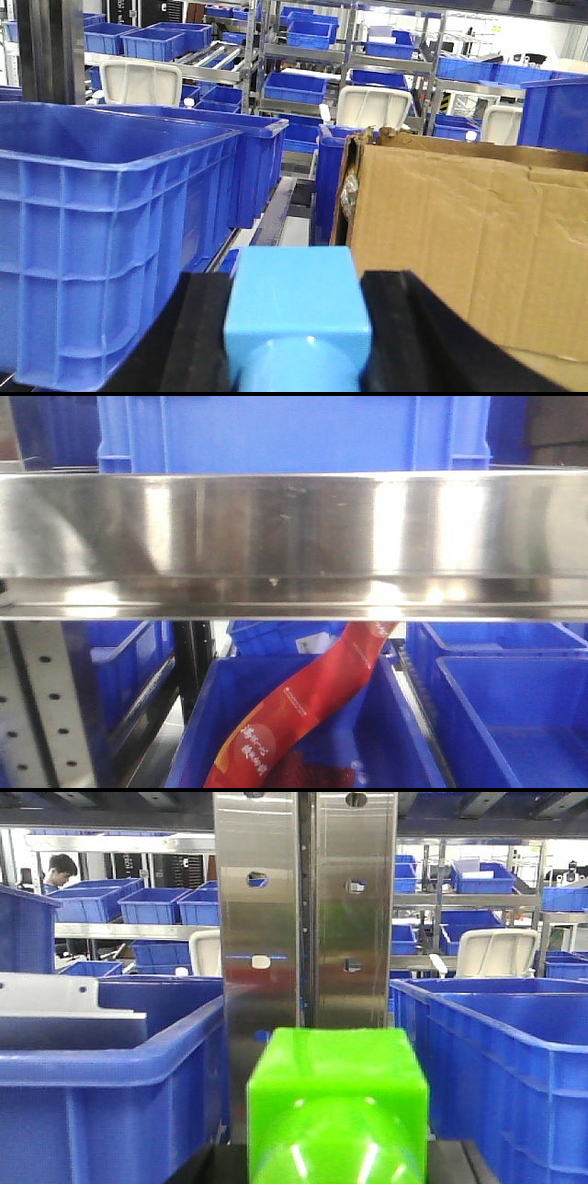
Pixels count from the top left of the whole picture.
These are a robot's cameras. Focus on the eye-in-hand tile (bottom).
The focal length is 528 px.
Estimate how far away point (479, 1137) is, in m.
0.444
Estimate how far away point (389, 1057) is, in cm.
10.2
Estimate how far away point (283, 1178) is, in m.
0.079
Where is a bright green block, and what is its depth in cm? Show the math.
Location: (337, 1148)
Opposite edges: (248, 1167), (427, 1167)
Size in pixels = 427 − 248 = 179 px
Physical size ≈ 3.0 cm
Depth = focal length × physical size / size in pixels = 528 × 3.0 / 179 = 8.8 cm
